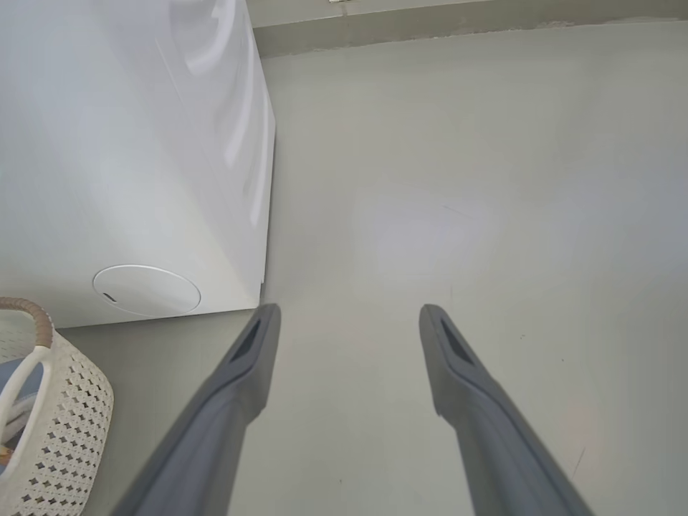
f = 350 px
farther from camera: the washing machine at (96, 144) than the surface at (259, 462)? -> no
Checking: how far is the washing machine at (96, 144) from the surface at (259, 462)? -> roughly 30.1 centimeters
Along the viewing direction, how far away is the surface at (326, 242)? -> roughly 49.1 centimeters
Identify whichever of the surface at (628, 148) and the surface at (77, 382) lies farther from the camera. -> the surface at (628, 148)
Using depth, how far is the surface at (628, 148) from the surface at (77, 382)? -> roughly 78.0 centimeters
